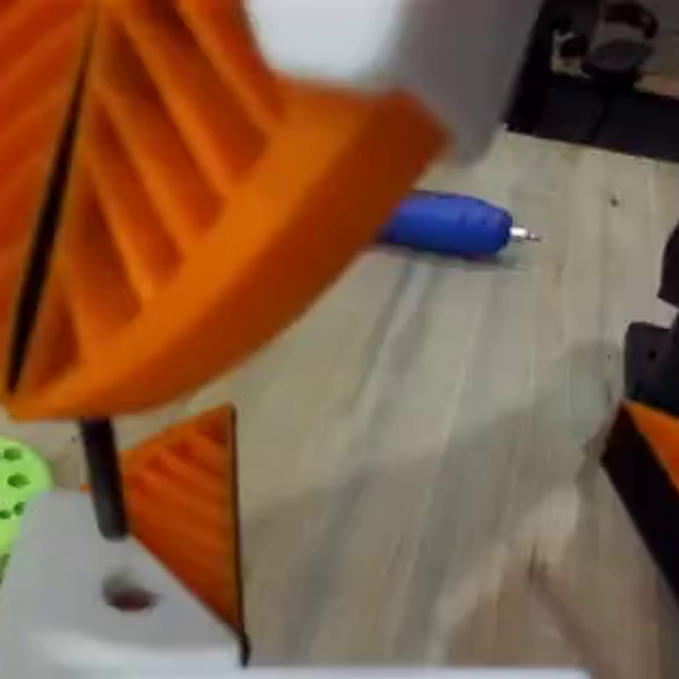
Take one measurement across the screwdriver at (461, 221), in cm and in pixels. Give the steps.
Physical size ≈ 4.4 cm
Endpoints: (457, 256), (465, 198)
Size in the image = √((465 - 457)² + (256 - 198)²) = 59 px
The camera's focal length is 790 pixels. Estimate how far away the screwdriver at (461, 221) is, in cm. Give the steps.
Distance from the camera = focal length · physical size / size in the image = 790 · 4.4 / 59 = 58.9 cm
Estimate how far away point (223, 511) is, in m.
0.133
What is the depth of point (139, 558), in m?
0.134
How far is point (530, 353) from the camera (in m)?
0.528
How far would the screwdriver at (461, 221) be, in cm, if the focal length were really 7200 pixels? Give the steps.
Distance from the camera = focal length · physical size / size in the image = 7200 · 4.4 / 59 = 536.9 cm
